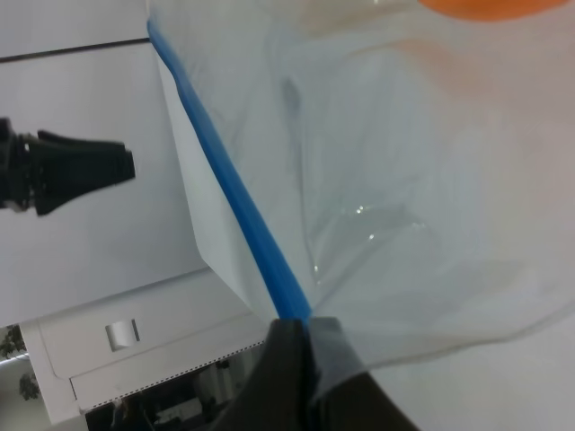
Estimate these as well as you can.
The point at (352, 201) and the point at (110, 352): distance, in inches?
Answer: 44.9 inches
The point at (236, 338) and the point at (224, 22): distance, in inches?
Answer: 44.2 inches
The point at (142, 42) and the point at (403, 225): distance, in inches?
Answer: 21.3 inches
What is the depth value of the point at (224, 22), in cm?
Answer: 44.9 centimeters
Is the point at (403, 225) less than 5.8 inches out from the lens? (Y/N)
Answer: N
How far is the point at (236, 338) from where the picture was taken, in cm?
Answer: 145.9 centimeters
